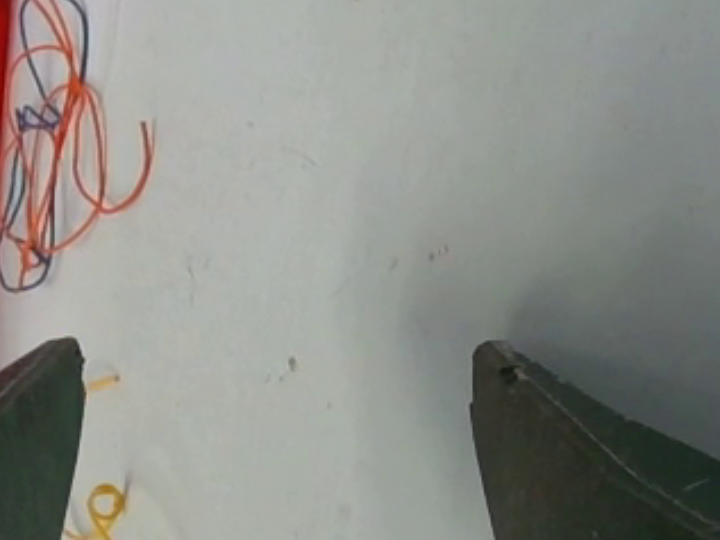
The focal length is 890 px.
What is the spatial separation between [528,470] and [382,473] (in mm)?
66

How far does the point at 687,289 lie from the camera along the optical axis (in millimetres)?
124

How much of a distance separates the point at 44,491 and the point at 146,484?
17.5 cm

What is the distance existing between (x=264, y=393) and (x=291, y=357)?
1.7 cm

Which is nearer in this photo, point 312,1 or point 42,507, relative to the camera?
point 42,507

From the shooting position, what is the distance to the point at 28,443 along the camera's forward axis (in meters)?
0.12

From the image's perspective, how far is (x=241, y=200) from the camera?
0.24 meters

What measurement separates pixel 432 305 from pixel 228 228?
0.09m

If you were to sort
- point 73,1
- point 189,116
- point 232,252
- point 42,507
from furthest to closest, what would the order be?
1. point 73,1
2. point 189,116
3. point 232,252
4. point 42,507

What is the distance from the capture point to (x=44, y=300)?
0.41 metres

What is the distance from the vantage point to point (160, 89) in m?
0.30

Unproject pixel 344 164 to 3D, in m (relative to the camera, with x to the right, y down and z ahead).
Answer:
(-0.004, -0.023, 0.198)

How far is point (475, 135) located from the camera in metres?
0.16

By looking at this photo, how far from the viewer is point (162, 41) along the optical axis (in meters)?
0.30

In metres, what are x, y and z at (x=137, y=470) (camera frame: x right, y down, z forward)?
(-0.076, 0.068, 0.298)

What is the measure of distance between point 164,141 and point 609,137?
18.7 centimetres

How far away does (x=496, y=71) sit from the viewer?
6.18 inches

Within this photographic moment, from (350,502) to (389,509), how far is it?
0.54 inches

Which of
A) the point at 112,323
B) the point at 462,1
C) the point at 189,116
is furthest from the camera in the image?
the point at 112,323

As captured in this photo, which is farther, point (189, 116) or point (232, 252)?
point (189, 116)

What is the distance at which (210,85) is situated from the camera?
0.26 metres

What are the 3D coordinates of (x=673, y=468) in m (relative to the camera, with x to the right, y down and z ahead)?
(0.031, 0.020, 0.092)
